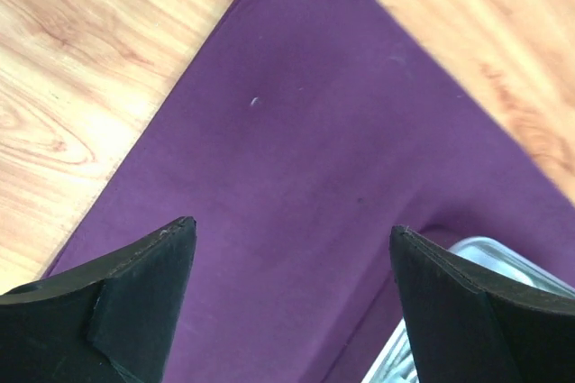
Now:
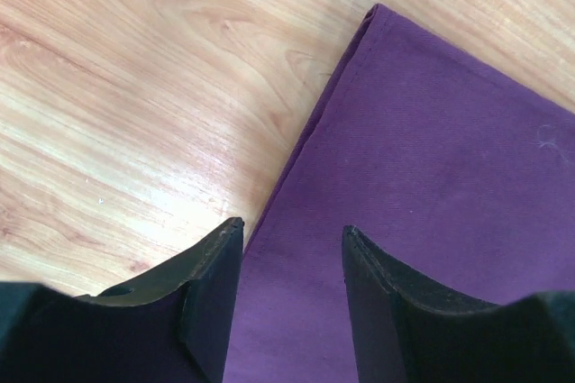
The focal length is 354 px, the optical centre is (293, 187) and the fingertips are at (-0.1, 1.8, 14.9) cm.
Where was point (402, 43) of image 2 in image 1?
out of view
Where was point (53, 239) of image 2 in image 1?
[108, 54]
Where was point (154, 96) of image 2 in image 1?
out of view
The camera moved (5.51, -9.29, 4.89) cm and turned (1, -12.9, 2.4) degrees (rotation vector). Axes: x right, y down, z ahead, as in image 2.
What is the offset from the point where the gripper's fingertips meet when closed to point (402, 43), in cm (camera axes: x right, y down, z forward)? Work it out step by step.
Same point in image 1: out of view, so can't triangulate
Depth ≈ 14.9 cm
Right of the camera = (x - centre x) * depth / focal length = (402 - 293) * 14.9 / 354 = 4.6 cm
Down from the camera = (y - centre y) * depth / focal length = (43 - 187) * 14.9 / 354 = -6.1 cm
From the fingertips = (right, down, depth) - fingertips = (4.6, -6.1, 14.9) - (-0.1, 1.8, 14.9) = (4.7, -7.9, 0.0) cm
Would the fingertips close on that exact spot? no
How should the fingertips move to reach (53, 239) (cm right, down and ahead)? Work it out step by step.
Same point in image 1: (108, 54)
Lens distortion: small
Without the rotation = (108, 54) rotated by (-1, 12.9, -2.4) degrees = (196, 78)
Disparity in y = 78 - 239 = -161 px
Pixels from centre = 78 - 187 = -109 px
Depth = (focal length * move down - pixels from centre * move ahead) / disparity = (354 * (-9.29) - (-109) * 4.89) / (-161) = (-3288.66 - (-533.01)) / (-161) = -2755.65 / (-161) = 17.1 cm
Right of the camera ≈ -11.8 cm
Down from the camera ≈ 2.6 cm
From the fingertips = (right, down, depth) - fingertips = (-11.8, 2.6, 17.1) - (-0.1, 1.8, 14.9) = (-11.7, 0.8, 2.2) cm
Would the fingertips close on that exact spot? no
